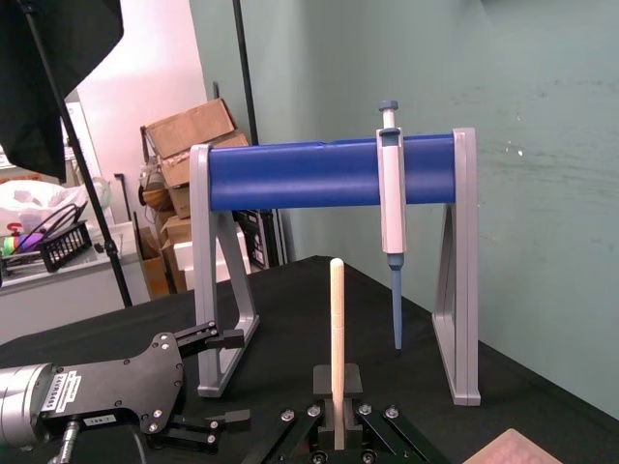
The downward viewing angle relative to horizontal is 19 degrees.
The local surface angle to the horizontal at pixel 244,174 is 75 degrees.
